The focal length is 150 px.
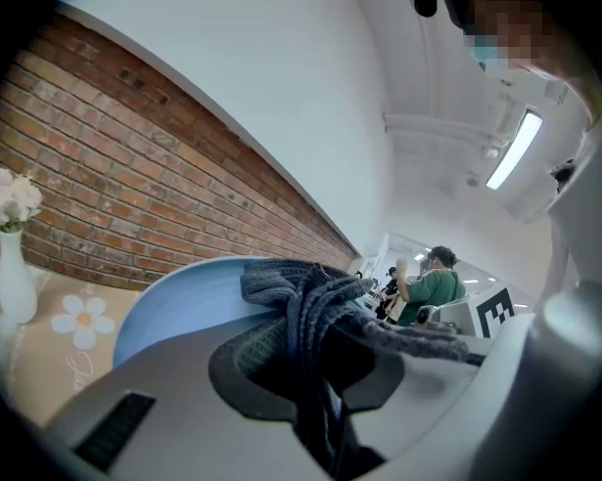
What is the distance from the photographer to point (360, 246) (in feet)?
7.31

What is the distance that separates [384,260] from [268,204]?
4089 mm

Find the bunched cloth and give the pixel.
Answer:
(307, 307)

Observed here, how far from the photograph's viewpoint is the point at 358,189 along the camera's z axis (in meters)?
1.41

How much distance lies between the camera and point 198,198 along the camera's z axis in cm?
55.8

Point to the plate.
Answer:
(174, 303)

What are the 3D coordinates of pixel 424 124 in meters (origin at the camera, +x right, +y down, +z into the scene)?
(1.529, -1.444, 1.206)

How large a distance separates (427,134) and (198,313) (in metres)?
2.56

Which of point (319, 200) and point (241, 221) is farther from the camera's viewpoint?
point (319, 200)

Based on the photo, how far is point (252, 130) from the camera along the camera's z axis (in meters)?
0.48

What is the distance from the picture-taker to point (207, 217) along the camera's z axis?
62.0 cm

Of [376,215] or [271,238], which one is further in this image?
[376,215]

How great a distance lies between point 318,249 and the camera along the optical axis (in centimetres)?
155.6

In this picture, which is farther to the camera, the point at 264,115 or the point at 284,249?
the point at 284,249

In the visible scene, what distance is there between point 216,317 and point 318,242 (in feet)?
4.58

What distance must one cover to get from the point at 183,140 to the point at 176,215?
305 mm

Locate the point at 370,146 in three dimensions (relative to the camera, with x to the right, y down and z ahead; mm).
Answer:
(722, -988, 1296)

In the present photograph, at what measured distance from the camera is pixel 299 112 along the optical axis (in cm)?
58.1

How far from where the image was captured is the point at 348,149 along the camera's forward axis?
3.334ft
